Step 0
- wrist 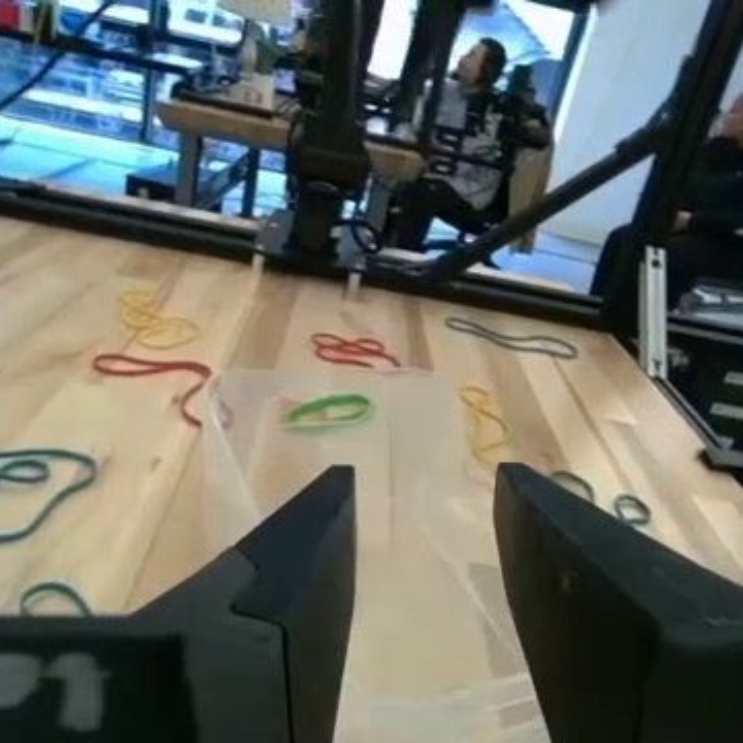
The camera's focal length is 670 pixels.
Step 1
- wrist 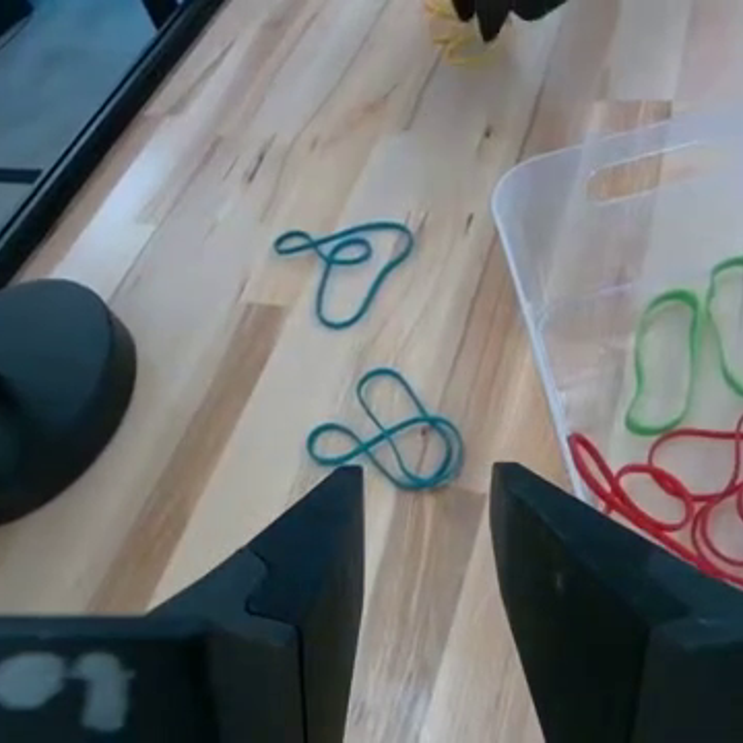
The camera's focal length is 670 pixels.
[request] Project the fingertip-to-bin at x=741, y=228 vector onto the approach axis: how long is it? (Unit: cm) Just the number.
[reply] 23.0
